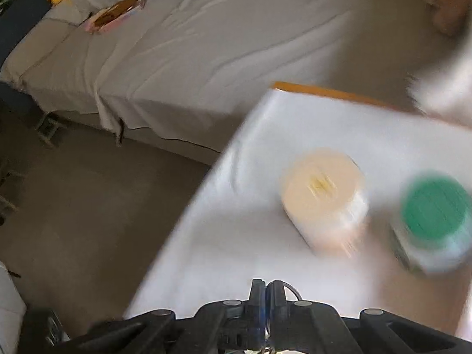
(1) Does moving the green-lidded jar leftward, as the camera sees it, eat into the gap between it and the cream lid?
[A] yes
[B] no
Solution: [A]
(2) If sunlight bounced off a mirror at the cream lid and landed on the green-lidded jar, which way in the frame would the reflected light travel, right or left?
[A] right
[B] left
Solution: [A]
